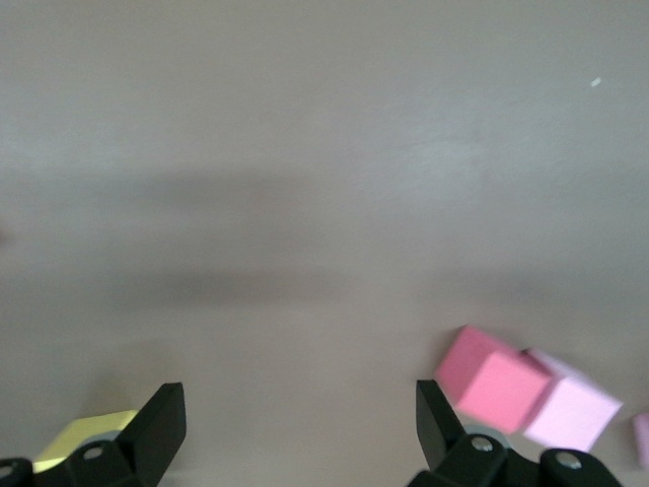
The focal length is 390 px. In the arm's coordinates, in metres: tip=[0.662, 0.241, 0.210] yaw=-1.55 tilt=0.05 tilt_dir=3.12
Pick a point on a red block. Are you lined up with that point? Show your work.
Red block: at (492, 386)
Going straight down, the gripper lands at: (313, 270)
Gap right in the picture: about 0.154 m
Gap up in the picture: about -0.093 m
Picture right, in the arm's axes = (cos(yaw), sin(yaw)) = (cos(-1.55), sin(-1.55)) = (0.021, -1.000)
Picture up, in the arm's axes = (-sin(yaw), cos(yaw)) = (1.000, 0.021)
Move = gap right * picture right + gap up * picture up = 0.154 * (0.021, -1.000) + (-0.093) * (1.000, 0.021) = (-0.090, -0.156) m
Goal = tip + move = (0.662, 0.241) + (-0.090, -0.156) = (0.572, 0.085) m
Distance to move = sqrt((-0.090)^2 + (-0.156)^2) = 0.180 m
Lined up (within 0.02 m)? 0.180 >= 0.02, so no
